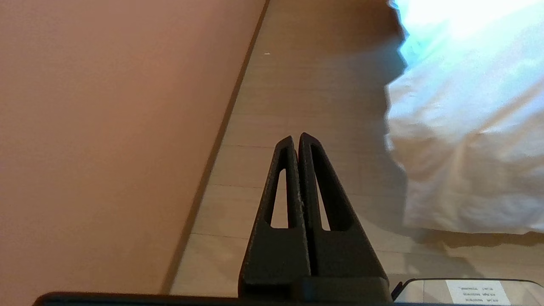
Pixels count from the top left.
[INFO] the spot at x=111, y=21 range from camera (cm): 54.5
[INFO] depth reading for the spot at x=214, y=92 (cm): 112.4
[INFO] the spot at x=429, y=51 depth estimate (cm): 54.7
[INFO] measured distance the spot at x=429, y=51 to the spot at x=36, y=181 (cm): 72.6
